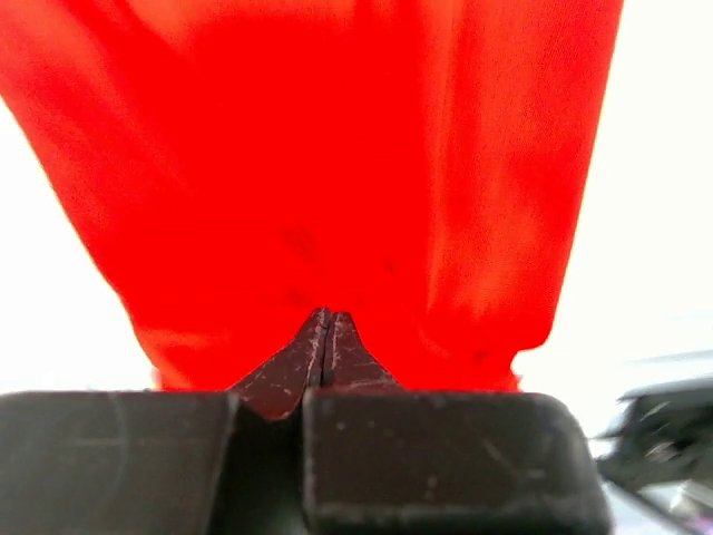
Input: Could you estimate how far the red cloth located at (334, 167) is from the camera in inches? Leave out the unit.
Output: 6.2
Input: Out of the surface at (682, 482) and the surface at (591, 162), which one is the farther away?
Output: surface at (682, 482)
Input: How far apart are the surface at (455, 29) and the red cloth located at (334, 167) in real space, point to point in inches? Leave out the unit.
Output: 2.3
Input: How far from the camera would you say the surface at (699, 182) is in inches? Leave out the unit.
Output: 6.6
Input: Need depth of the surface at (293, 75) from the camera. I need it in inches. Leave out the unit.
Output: 5.6
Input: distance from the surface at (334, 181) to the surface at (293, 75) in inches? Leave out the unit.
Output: 1.5
